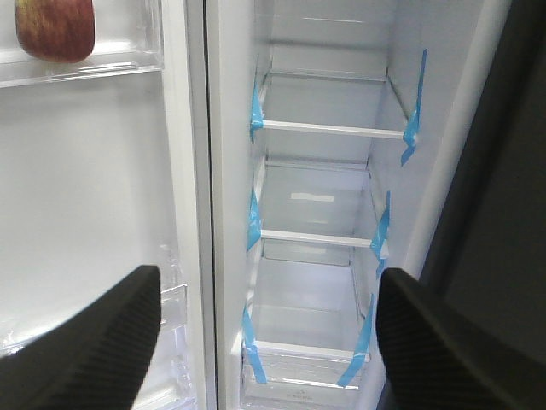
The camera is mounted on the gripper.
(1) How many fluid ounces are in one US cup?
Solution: One US cup holds 8 US fluid ounces.
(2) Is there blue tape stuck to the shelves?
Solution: Yes, strips of blue tape are stuck at the edges of the shelves.
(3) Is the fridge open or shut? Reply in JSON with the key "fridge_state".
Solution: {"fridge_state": "open"}
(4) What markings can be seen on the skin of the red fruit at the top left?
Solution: Its dark red skin is covered with small pale speckles.
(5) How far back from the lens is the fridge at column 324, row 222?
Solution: 1.20 meters
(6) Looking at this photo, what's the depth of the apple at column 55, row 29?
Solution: 0.35 meters
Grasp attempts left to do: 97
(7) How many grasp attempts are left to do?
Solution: 97 grasp attempts
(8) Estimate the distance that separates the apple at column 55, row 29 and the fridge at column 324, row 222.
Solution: 0.94 meters
